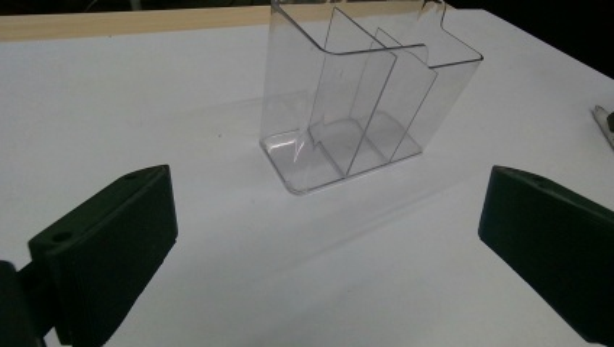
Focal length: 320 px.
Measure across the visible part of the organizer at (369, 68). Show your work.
Physical span ≈ 12.9 cm
Opposite edges: (265, 96), (456, 96)
Apparent span = 456 - 265 = 191 px
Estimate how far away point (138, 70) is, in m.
0.267
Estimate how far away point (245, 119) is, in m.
0.250
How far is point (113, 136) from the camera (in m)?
0.215
